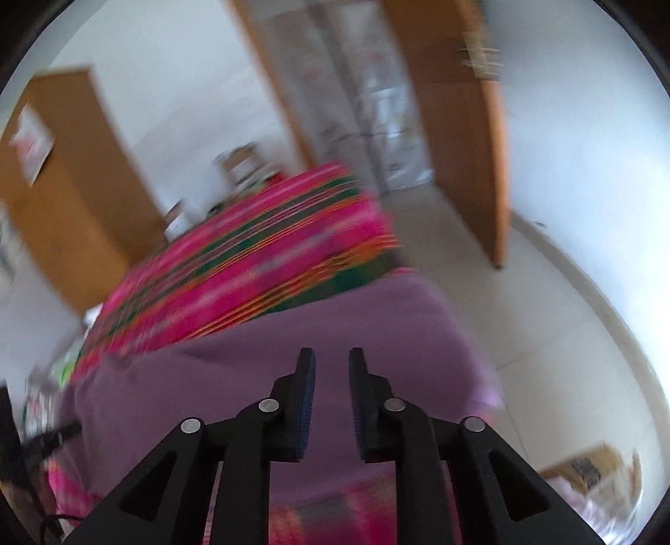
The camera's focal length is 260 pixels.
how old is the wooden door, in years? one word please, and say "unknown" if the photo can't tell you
unknown

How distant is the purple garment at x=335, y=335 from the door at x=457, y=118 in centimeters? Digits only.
116.9

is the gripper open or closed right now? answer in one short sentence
the gripper is open, with a gap between its two fingers.

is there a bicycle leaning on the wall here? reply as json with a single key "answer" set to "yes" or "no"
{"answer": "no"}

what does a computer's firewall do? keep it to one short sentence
it filters network traffic to block unwanted connections.

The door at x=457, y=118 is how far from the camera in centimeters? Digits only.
86.8

